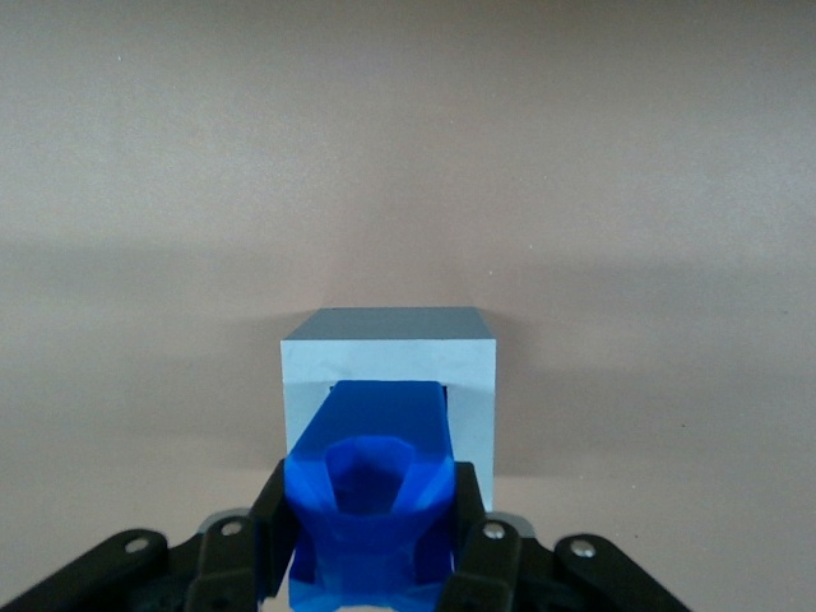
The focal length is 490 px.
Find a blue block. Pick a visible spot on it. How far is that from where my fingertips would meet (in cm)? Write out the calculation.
Where the fingertips would meet: at (382, 475), depth: about 15.5 cm
Blue block: at (370, 471), depth: about 14.3 cm
Forward = object depth - fingertip depth = 14.3 - 15.5 = -1.2 cm
Right of the fingertips: about -0.3 cm
Down from the fingertips: about -0.5 cm
Total distance = sqrt(forward^2 + right^2 + down^2) = sqrt((-1.2)^2 + (-0.3)^2 + (-0.5)^2) = 1.3 cm
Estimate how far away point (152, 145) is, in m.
0.266
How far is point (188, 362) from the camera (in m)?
0.287
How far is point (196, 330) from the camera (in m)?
0.284
